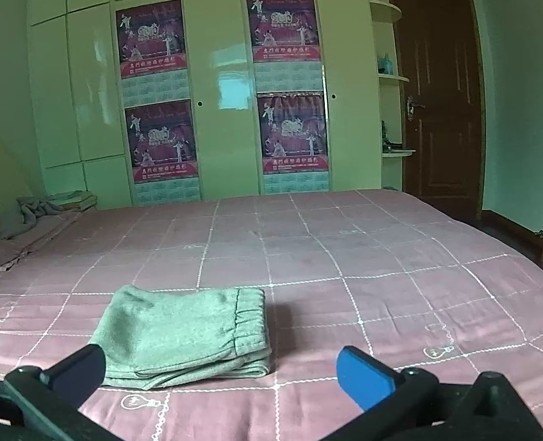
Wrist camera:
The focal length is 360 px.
Input: Please tell me the depth of the spot at pixel (438, 170) as seen from the camera.
Output: roughly 2.97 m
Input: Out of the spot at pixel (433, 124) and the spot at pixel (24, 149), which is closer in?
Output: the spot at pixel (24, 149)
Input: Which is at a greater distance from the camera, the spot at pixel (335, 400) or the spot at pixel (126, 108)?
Output: the spot at pixel (126, 108)
Input: how far away is the spot at pixel (465, 162) from the camera in this shot
Output: roughly 2.99 m
Input: how far away is the spot at pixel (12, 80) from the camera in this shot
Output: roughly 1.62 m
Input: Distance of the spot at pixel (335, 400) relative to the spot at pixel (24, 149)?
Output: roughly 2.21 m
